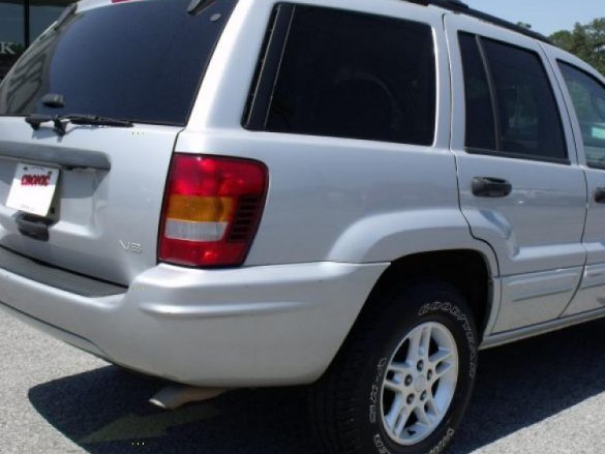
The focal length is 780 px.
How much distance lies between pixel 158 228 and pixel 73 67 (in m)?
1.01

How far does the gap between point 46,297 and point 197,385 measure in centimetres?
68

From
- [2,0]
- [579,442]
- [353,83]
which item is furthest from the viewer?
[2,0]

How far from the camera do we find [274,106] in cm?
270

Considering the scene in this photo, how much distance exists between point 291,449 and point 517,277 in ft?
4.16

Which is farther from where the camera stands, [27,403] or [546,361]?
[546,361]

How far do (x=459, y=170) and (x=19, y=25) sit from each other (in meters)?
15.0

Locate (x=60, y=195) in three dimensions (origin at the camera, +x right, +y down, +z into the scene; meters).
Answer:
(-0.90, -0.12, 2.97)

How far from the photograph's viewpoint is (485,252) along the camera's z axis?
10.8 ft

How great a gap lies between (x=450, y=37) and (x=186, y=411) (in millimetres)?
2132

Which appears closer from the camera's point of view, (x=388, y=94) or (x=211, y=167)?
(x=211, y=167)

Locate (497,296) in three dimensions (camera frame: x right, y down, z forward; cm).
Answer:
(87, 31, 343)

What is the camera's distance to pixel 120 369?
14.0ft

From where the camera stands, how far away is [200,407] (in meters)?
3.82

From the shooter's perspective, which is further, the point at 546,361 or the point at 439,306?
the point at 546,361

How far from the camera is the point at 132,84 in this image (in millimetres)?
2890

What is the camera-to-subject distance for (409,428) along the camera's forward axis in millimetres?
3183

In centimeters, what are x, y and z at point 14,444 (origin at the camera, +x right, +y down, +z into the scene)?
(-121, 92, 335)

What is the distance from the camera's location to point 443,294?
3.13 metres

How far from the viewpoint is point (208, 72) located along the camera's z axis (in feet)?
8.70

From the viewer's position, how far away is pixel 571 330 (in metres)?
5.67

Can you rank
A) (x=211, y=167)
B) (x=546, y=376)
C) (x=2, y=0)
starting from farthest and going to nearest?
(x=2, y=0), (x=546, y=376), (x=211, y=167)

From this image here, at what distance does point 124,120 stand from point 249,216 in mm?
624
